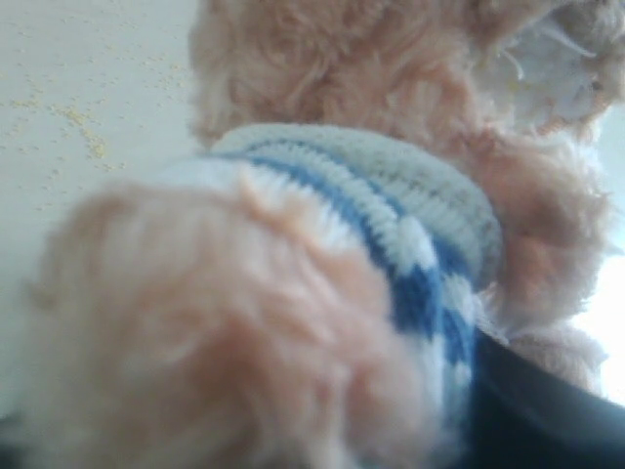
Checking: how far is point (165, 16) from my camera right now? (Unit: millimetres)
around 410 mm
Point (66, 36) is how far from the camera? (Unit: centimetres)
around 34.4 cm
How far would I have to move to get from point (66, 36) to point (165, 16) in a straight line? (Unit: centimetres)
around 9.3 cm
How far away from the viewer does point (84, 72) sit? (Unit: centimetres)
around 33.7 cm
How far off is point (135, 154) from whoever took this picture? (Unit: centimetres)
around 32.6 cm
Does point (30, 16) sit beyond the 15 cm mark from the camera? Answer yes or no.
yes
